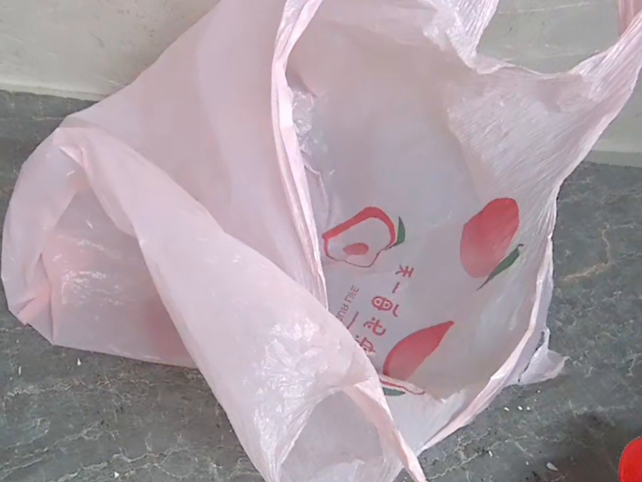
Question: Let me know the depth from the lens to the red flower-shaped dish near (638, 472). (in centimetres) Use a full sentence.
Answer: In camera coordinates, the red flower-shaped dish near (638, 472) has a depth of 46.3 cm.

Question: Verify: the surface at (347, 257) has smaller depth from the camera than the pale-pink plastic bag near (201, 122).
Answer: no

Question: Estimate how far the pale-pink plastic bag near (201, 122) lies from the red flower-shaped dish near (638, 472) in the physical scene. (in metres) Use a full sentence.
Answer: The red flower-shaped dish near (638, 472) and the pale-pink plastic bag near (201, 122) sit about 0.390 m from each other.

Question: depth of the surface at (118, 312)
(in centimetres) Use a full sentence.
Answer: In camera coordinates, the surface at (118, 312) has a depth of 39.8 cm.

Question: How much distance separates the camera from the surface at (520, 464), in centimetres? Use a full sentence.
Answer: The distance from the camera to the surface at (520, 464) is 47.7 cm.

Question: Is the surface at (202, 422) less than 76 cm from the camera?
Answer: yes

